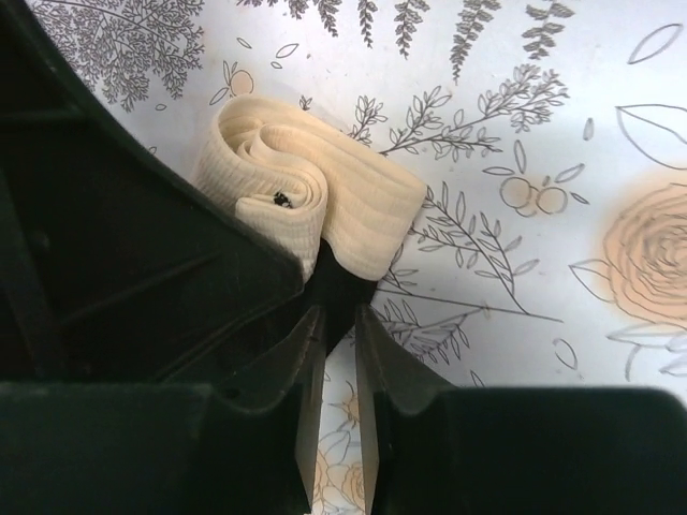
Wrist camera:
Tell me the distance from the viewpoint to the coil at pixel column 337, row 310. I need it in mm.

159 millimeters

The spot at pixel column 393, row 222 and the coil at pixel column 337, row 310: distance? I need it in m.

0.042 meters

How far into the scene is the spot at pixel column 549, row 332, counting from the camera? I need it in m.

0.135 meters

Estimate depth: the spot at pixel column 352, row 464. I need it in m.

0.178 meters

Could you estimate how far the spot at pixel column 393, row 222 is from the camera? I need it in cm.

13.8 centimeters

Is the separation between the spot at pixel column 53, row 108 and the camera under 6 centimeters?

no

